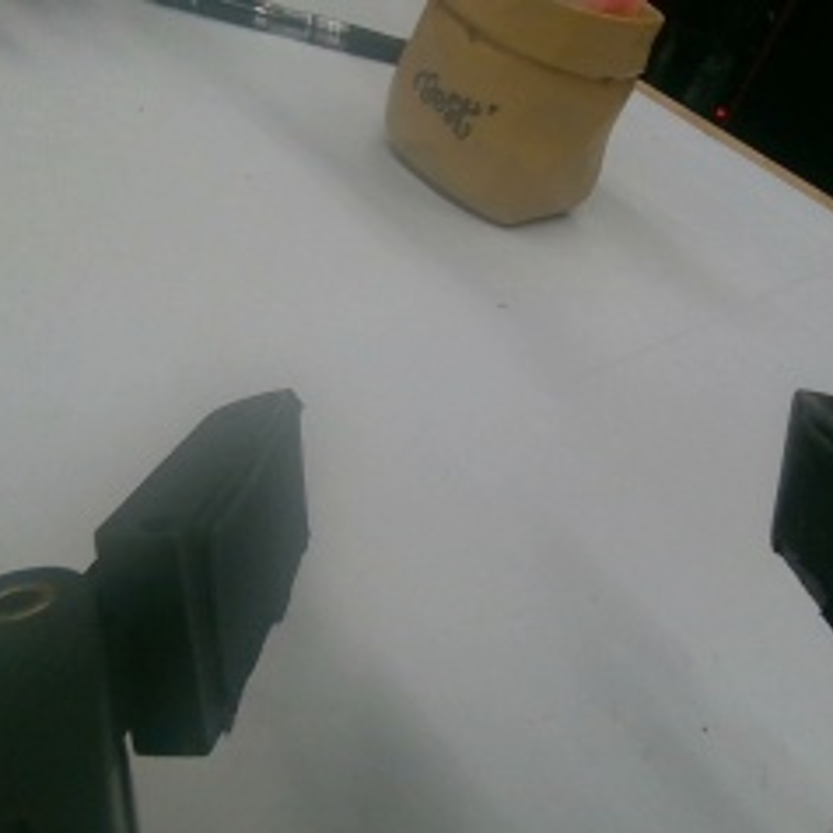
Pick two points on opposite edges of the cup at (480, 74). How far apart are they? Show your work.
Real size ≈ 7.8 cm
Edges: (406, 43), (609, 129)
Size in pixels = √((609 − 406)² + (129 − 43)²) = 220 px
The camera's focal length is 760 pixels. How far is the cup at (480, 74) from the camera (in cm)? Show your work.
Depth = focal length × real size ÷ size in pixels = 760 × 7.8 ÷ 220 = 26.9 cm
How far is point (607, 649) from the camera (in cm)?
15.4
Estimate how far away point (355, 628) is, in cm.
14.0
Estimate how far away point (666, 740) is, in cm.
14.3
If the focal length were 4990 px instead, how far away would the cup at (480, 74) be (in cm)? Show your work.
Depth = focal length × real size ÷ size in pixels = 4990 × 7.8 ÷ 220 = 176.9 cm
